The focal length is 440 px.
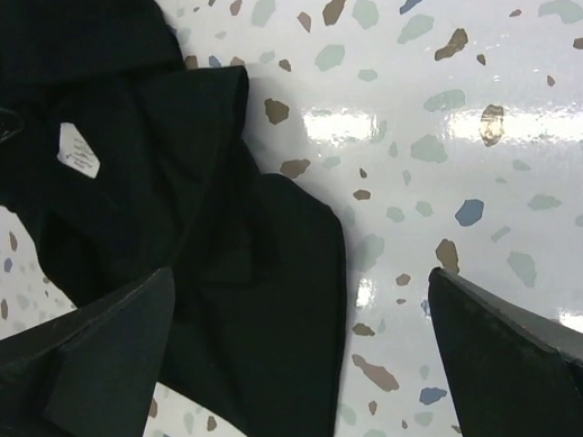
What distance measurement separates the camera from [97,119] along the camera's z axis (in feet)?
1.06

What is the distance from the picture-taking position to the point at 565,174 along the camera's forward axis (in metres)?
0.21

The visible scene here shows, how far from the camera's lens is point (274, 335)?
0.934 ft

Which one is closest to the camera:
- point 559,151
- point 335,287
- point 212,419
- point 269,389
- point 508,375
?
point 508,375

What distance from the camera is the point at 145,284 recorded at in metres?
0.12

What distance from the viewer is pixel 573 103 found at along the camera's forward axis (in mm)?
203

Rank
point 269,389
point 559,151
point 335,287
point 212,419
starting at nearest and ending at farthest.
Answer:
point 559,151 < point 335,287 < point 269,389 < point 212,419

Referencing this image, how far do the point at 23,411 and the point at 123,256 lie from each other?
27.5cm

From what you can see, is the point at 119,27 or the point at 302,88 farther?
the point at 119,27

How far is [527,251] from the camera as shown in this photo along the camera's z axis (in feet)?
0.71

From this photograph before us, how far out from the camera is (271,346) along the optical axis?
0.29 metres

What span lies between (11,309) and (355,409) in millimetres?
354

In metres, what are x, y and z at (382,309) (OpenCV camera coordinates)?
(0.053, 0.053, 0.253)

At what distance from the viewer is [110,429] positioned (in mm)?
101

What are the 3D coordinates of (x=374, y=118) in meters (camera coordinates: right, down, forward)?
(0.047, -0.057, 0.250)

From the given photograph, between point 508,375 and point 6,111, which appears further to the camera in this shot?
point 6,111

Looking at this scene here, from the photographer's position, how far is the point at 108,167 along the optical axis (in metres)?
0.33

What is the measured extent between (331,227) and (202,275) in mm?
95

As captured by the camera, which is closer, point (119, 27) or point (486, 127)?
point (486, 127)

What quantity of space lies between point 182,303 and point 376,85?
192 mm

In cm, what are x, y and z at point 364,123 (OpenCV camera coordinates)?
(4.2, -5.5, 25.3)

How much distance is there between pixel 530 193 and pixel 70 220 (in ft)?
1.01

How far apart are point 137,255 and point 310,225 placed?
0.14 m
